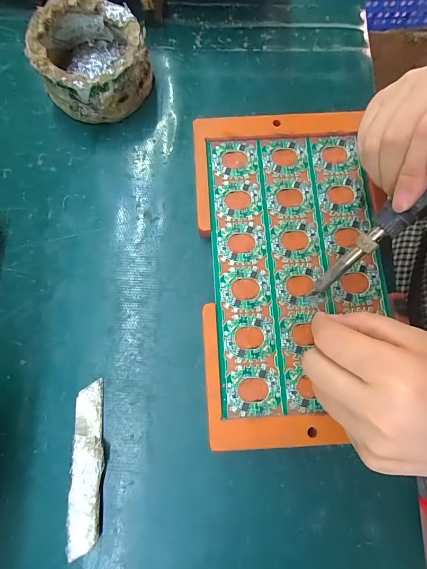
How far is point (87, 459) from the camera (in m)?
0.201
